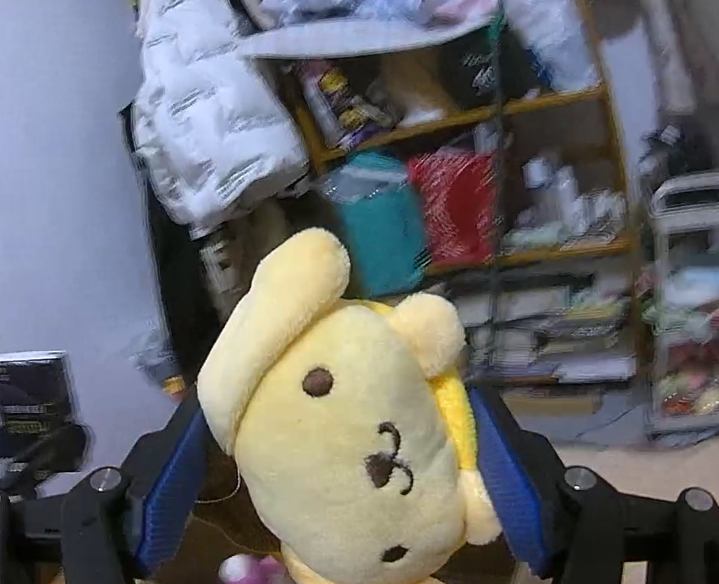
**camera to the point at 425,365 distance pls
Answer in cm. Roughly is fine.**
about 10cm

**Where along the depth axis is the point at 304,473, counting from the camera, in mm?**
about 90mm

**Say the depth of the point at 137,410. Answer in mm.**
about 1177mm

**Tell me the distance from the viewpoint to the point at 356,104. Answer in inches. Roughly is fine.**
about 37in

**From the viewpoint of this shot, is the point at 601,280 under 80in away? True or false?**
true

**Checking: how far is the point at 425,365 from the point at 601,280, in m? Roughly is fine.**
about 1.00m

